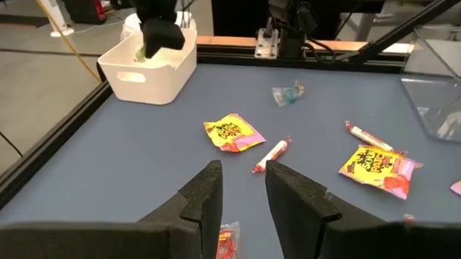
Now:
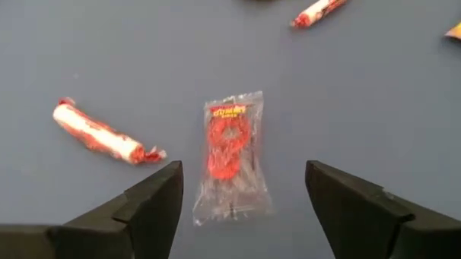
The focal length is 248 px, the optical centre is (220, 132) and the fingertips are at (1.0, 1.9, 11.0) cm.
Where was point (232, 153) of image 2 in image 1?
out of view
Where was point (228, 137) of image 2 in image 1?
[222, 254]
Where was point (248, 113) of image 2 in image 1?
[232, 236]
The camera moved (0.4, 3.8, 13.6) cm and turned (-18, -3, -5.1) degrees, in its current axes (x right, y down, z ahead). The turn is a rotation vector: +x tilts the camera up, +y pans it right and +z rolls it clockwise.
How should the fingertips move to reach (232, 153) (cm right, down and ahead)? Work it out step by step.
Match in image 1: out of view, so can't triangulate
Depth ≈ 13.8 cm
Right of the camera = (x − centre x) × depth / focal length = (232 − 220) × 13.8 / 248 = 0.7 cm
Down from the camera = (y − centre y) × depth / focal length = (153 − 132) × 13.8 / 248 = 1.2 cm
From the fingertips = (right, down, depth) − fingertips = (0.7, 1.2, 13.8) − (1.0, 1.9, 11.0) = (-0.3, -0.7, 2.8) cm
Would closing now pinch that exact spot? no
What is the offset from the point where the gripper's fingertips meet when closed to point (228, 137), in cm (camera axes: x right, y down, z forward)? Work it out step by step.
Match in image 1: (222, 254)
Lens distortion: small, but the point shifts too little to triangulate reliably
Depth ≈ 14.3 cm
Right of the camera = (x − centre x) × depth / focal length = (228 − 220) × 14.3 / 248 = 0.5 cm
Down from the camera = (y − centre y) × depth / focal length = (137 − 132) × 14.3 / 248 = 0.3 cm
From the fingertips = (right, down, depth) − fingertips = (0.5, 0.3, 14.3) − (1.0, 1.9, 11.0) = (-0.5, -1.6, 3.3) cm
Would closing now pinch that exact spot? no
